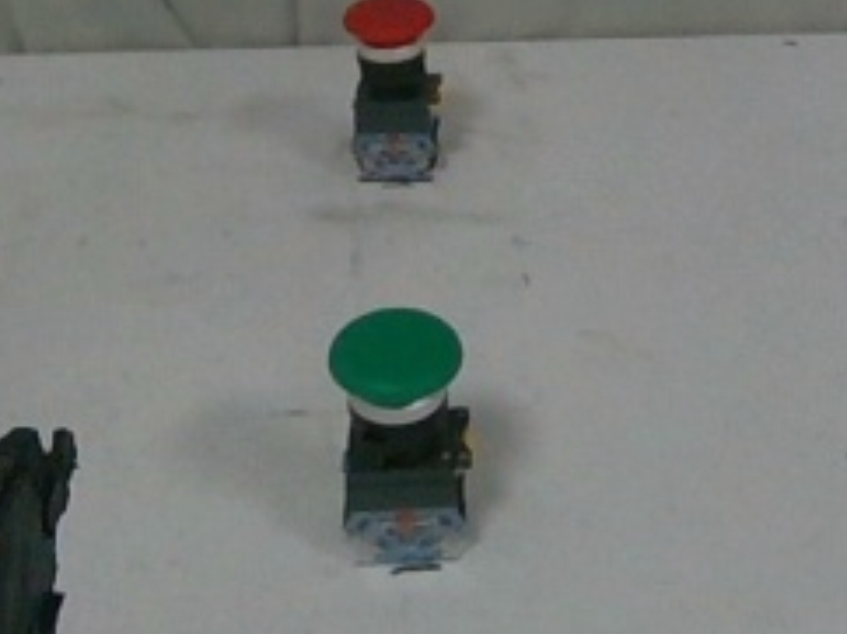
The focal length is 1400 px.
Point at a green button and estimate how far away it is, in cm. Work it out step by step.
Location: (393, 359)
Opposite edges: (330, 359), (460, 359)
Apparent size = 460 - 330 = 130 px
Real size ≈ 3.6 cm
Distance from the camera = focal length * real size / apparent size = 1400 * 3.6 / 130 = 38.8 cm
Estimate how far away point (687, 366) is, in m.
0.50
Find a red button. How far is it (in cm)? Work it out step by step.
Location: (383, 19)
Opposite edges: (344, 21), (432, 21)
Apparent size = 432 - 344 = 88 px
Real size ≈ 3.6 cm
Distance from the camera = focal length * real size / apparent size = 1400 * 3.6 / 88 = 57.3 cm
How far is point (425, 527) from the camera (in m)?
0.41
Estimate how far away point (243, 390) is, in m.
0.49
